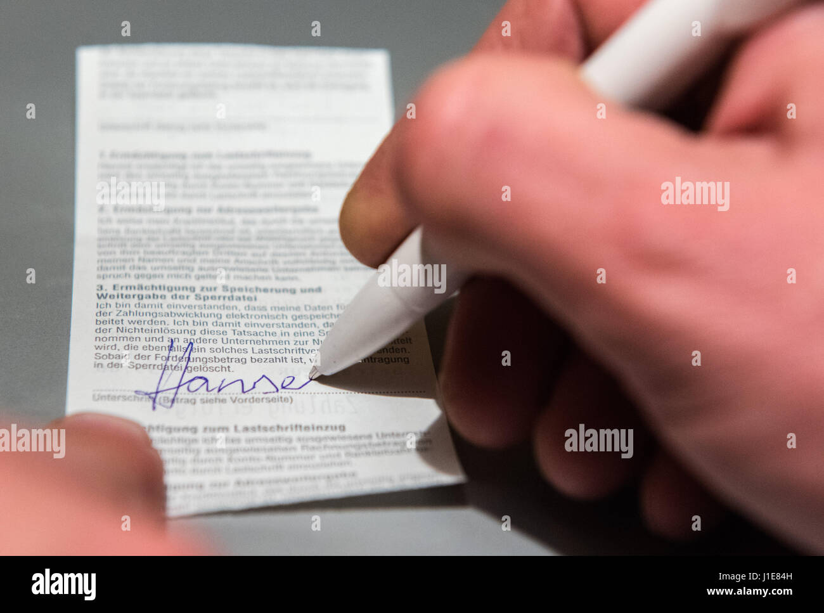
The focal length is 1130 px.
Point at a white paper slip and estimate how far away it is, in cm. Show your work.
Position in the image: (238, 275)
Edges: (175, 44), (300, 499)
Size in the image = sqrt((300 - 175)^2 + (499 - 44)^2) = 472 px
True size: about 7.7 cm
Distance from the camera = focal length * true size / size in the image = 1130 * 7.7 / 472 = 18.4 cm
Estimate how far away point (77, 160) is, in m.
0.204
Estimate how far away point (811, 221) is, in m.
0.122
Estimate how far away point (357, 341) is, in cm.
16.2
